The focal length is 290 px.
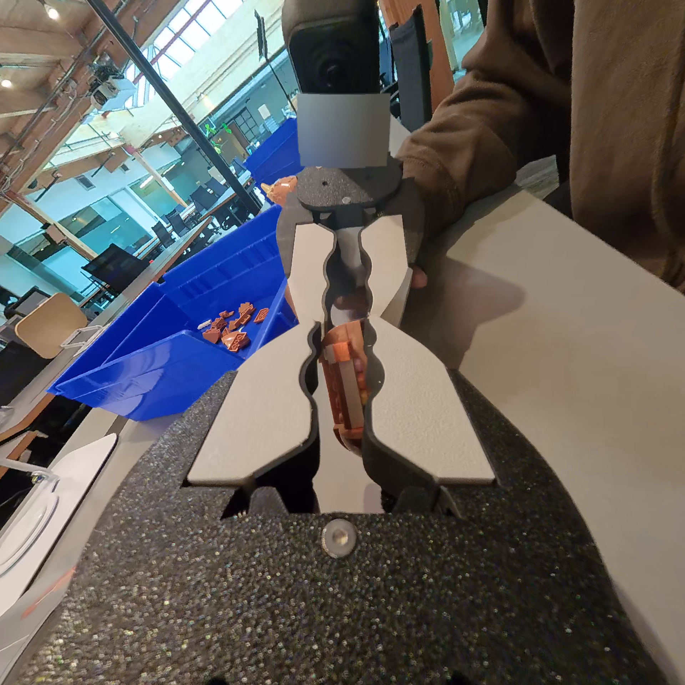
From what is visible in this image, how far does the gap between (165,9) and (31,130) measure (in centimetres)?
291.6

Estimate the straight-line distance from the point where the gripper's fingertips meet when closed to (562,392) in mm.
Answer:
119

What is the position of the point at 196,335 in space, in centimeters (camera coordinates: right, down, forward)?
(-10.5, -0.5, 20.7)

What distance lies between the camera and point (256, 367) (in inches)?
3.74

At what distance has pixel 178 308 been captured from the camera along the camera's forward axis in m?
0.49

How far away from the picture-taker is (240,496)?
6.2 cm

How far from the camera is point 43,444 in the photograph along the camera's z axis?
145.3cm

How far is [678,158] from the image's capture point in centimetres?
14.7

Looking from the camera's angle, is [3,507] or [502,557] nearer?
[502,557]

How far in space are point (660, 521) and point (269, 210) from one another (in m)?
0.38

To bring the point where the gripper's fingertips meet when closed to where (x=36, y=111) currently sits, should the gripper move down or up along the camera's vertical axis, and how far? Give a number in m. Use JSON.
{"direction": "up", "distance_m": 3.435}

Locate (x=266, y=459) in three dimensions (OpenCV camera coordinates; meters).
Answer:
(-0.018, 0.027, 0.067)

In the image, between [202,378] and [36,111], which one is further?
[36,111]

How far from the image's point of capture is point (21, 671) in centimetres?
17.2

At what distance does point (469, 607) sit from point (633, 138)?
0.25 metres

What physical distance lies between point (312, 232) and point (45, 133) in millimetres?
7436

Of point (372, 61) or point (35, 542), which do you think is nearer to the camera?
point (372, 61)

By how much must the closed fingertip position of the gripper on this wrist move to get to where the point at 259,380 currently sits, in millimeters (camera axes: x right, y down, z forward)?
(-25, 22, -55)

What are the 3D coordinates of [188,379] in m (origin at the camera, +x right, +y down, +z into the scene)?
(-0.142, 0.034, 0.266)

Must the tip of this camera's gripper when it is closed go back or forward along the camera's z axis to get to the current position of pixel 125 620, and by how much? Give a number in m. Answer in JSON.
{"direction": "back", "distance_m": 0.103}

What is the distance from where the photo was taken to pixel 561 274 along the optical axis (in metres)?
0.19

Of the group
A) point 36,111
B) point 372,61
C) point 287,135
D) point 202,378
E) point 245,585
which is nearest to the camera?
point 245,585

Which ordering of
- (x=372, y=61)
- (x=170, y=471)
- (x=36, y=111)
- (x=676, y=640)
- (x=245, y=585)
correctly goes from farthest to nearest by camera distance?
(x=36, y=111) → (x=372, y=61) → (x=676, y=640) → (x=170, y=471) → (x=245, y=585)

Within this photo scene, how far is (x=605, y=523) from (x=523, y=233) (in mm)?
211

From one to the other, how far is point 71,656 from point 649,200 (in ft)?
0.93

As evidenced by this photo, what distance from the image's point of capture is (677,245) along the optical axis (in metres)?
0.16

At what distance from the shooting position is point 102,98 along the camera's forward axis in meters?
4.38
